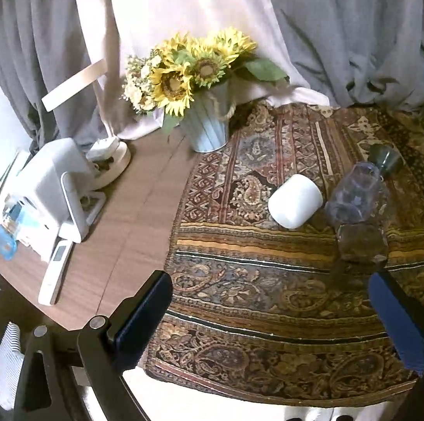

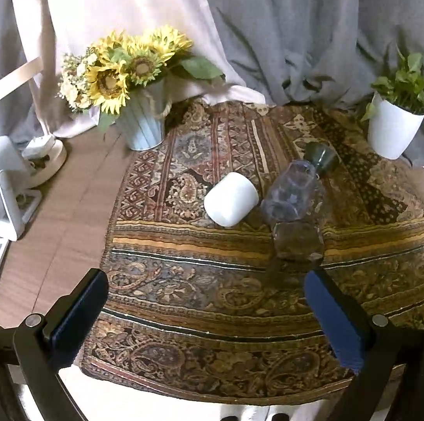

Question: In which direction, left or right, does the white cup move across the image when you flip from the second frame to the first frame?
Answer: Right

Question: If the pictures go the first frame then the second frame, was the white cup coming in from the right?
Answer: Yes

